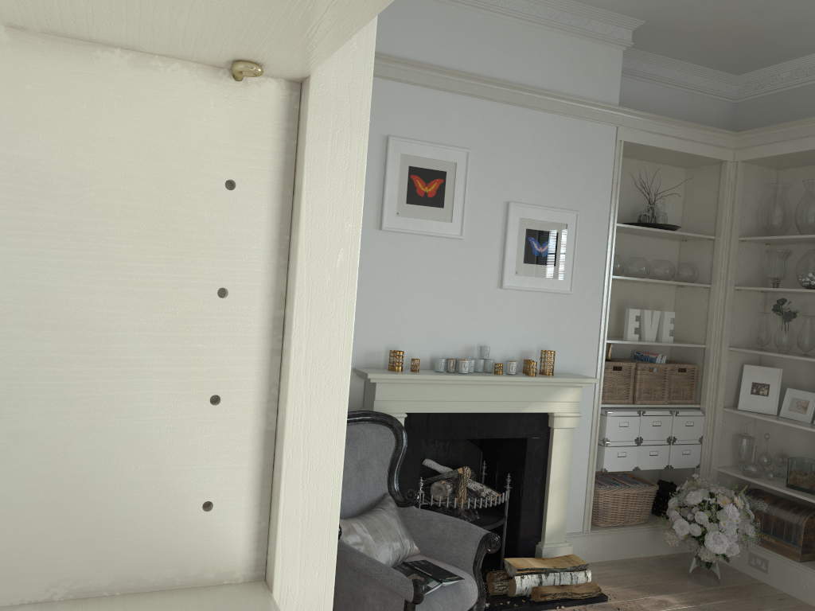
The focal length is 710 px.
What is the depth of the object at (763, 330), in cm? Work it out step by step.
Endpoints: (767, 312), (759, 348)
True size: about 24.3 cm
Apparent size = sqrt((767 - 759)^2 + (348 - 312)^2) = 37 px
Distance = focal length * true size / apparent size = 710 * 24.3 / 37 = 466.3 cm
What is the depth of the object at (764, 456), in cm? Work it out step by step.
Endpoints: (765, 433), (765, 472)
True size: about 26.2 cm
Apparent size = 472 - 433 = 39 px
Distance = focal length * true size / apparent size = 710 * 26.2 / 39 = 477.0 cm
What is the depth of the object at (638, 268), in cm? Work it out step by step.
Endpoints: (624, 268), (650, 268)
True size: about 17.3 cm
Apparent size = 650 - 624 = 26 px
Distance = focal length * true size / apparent size = 710 * 17.3 / 26 = 472.4 cm
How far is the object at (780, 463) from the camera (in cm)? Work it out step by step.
Endpoints: (781, 451), (777, 477)
True size: about 17.3 cm
Apparent size = sqrt((781 - 777)^2 + (477 - 451)^2) = 26 px
Distance = focal length * true size / apparent size = 710 * 17.3 / 26 = 472.4 cm
